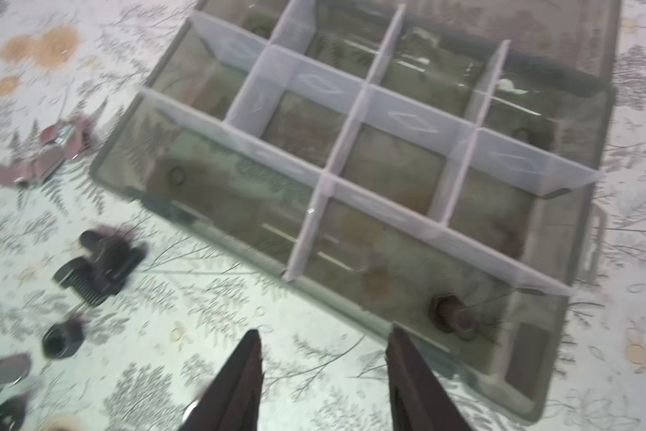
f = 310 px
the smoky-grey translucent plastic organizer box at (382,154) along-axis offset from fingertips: 16.2 cm
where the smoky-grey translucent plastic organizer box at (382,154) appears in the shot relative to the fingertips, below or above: above
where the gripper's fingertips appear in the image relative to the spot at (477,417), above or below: above
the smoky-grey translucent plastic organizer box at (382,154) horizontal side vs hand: right
